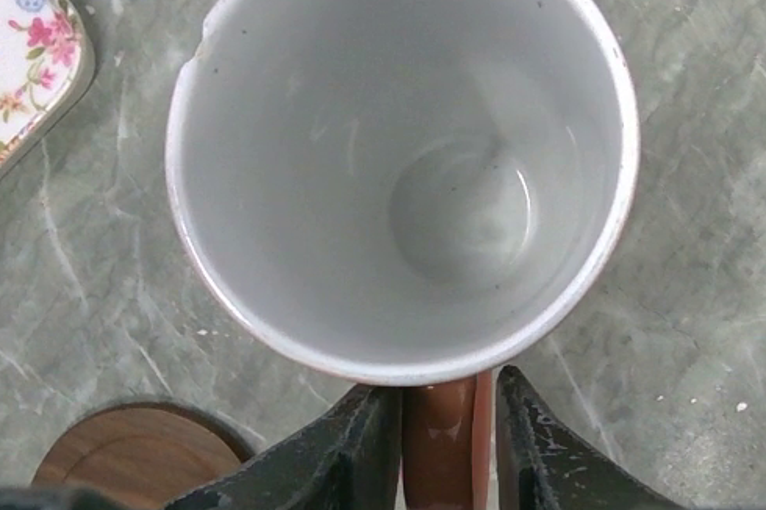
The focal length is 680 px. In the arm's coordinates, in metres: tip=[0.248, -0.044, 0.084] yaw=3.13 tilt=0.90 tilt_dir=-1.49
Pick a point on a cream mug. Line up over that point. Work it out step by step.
Cream mug: at (402, 136)
Going straight down, the gripper lands at: (449, 372)
Error right in the image ≈ -0.016 m
Error up in the image ≈ 0.057 m
Image right, in the arm's axes = (cos(yaw), sin(yaw)) = (cos(3.13), sin(3.13)) = (-1.000, 0.012)
Image up, in the arm's axes = (-sin(yaw), cos(yaw)) = (-0.012, -1.000)
Move = error right × image right + error up × image up = -0.016 × (-1.000, 0.012) + 0.057 × (-0.012, -1.000) = (0.015, -0.057) m
Goal = tip + move = (0.248, -0.044) + (0.015, -0.057) = (0.263, -0.101) m
Distance to move = √(0.015² + (-0.057)²) = 0.059 m
Lined up already (within 0.02 m)? 0.059 ≥ 0.02, so no
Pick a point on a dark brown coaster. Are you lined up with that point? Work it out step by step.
Dark brown coaster: at (153, 449)
Going straight down, the gripper lands at: (449, 372)
Error right in the image ≈ -0.114 m
Error up in the image ≈ -0.036 m
Image right, in the arm's axes = (cos(yaw), sin(yaw)) = (cos(3.13), sin(3.13)) = (-1.000, 0.012)
Image up, in the arm's axes = (-sin(yaw), cos(yaw)) = (-0.012, -1.000)
Move = error right × image right + error up × image up = -0.114 × (-1.000, 0.012) + (-0.036) × (-0.012, -1.000) = (0.114, 0.035) m
Goal = tip + move = (0.248, -0.044) + (0.114, 0.035) = (0.362, -0.009) m
Distance to move = √(0.114² + 0.035²) = 0.119 m
Lined up (within 0.02 m)? 0.119 ≥ 0.02, so no
